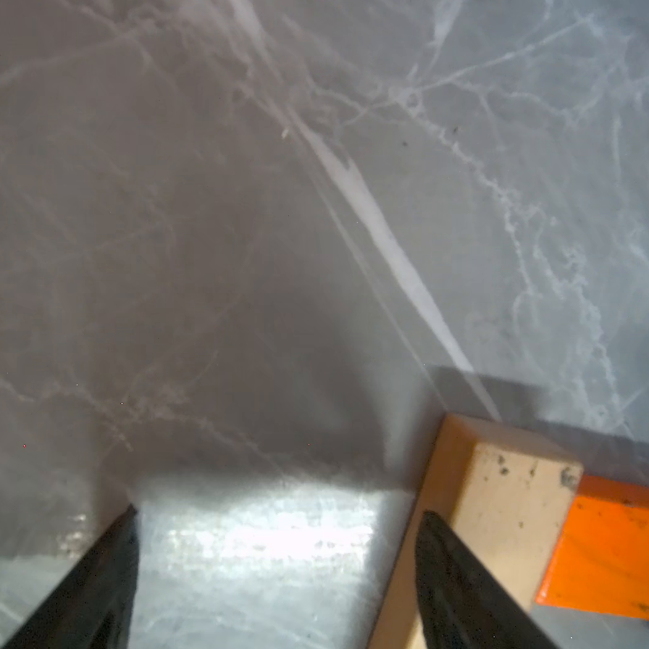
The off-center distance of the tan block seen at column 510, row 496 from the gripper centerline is 5.2 cm right.
